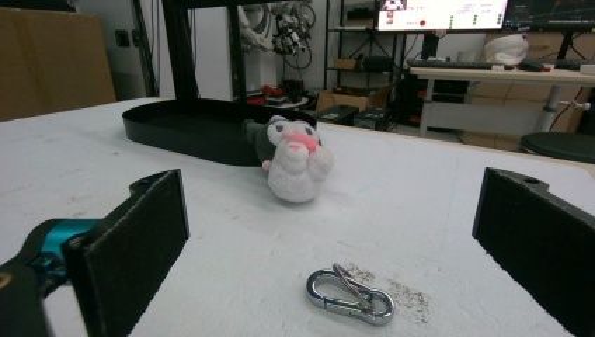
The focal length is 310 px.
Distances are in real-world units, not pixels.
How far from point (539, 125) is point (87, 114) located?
192.0 centimetres

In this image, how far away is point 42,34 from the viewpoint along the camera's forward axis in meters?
1.631

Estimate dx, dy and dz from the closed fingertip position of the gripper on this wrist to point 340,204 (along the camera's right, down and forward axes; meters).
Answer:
(0.028, 0.025, 0.151)

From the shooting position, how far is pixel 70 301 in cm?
16.6

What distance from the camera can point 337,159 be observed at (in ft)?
1.168

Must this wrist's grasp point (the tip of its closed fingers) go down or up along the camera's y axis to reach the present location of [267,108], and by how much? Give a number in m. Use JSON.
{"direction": "up", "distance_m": 0.097}

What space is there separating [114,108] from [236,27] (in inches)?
13.15

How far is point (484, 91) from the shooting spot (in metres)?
1.835

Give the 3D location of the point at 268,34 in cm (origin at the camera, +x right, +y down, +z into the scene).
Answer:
(-28.1, -130.4, 297.2)

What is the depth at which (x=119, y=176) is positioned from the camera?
313mm

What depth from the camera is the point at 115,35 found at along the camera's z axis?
2.110 m

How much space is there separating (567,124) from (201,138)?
88.57 inches

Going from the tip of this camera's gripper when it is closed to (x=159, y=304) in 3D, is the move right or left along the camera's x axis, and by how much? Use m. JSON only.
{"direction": "left", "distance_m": 0.084}

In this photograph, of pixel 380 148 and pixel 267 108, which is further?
pixel 267 108

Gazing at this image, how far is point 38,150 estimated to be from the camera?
38.2 cm

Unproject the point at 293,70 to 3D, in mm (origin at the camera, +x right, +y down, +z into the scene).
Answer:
(-41, -1126, 3541)

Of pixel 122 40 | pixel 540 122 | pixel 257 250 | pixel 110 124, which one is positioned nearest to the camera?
pixel 257 250

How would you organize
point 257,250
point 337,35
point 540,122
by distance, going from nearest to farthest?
1. point 257,250
2. point 540,122
3. point 337,35

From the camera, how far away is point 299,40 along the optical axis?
3.041 metres

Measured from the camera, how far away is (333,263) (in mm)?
195

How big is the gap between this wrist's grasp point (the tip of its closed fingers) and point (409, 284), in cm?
10.6

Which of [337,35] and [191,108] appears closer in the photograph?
[191,108]

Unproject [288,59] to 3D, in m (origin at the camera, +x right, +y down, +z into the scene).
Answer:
(-0.106, -1.247, 3.512)

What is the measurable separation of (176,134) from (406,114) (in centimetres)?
272.6

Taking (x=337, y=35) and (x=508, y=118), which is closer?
(x=508, y=118)

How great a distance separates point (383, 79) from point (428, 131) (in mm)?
757

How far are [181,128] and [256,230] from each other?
30.5 centimetres
